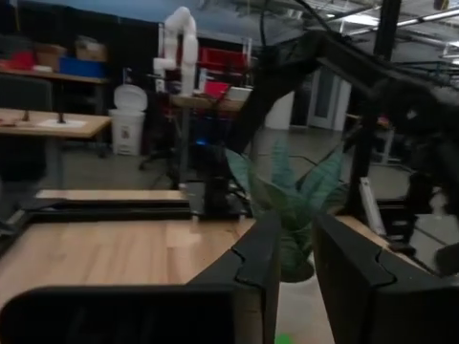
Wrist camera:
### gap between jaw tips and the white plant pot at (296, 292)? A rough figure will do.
13 inches

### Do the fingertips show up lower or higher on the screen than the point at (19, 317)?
higher

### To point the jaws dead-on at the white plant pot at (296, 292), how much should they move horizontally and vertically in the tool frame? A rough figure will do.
right by 1 inch / down by 9 inches

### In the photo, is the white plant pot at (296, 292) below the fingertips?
yes

